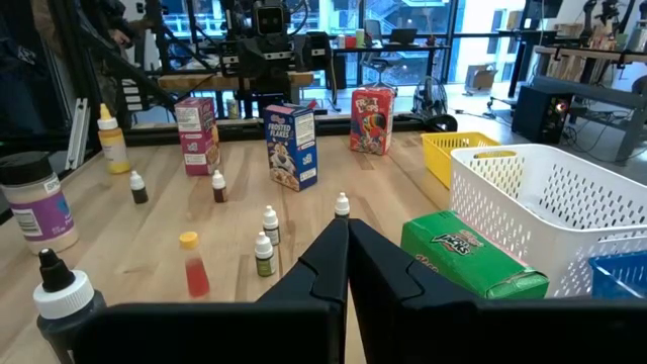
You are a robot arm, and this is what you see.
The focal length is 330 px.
[request] The gripper should point straight at the green cereal box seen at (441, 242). How far must it move in each in-plane direction in centimetres? No need to be exact.
[reply] 6 cm to the right and 4 cm down.
[request] The gripper must shift which way to line up with the blue bin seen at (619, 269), left or right?
[reply] I'm going with right.
[request] How far does the hand need to go straight ahead to be even with the green cereal box in centimetres? No need to be exact.
[reply] The green cereal box is 7 cm ahead.
[request] Along the gripper's forward direction, how far do the fingertips have left to the blue bin in centimetres? No need to be exact.
[reply] About 14 cm along the axis.
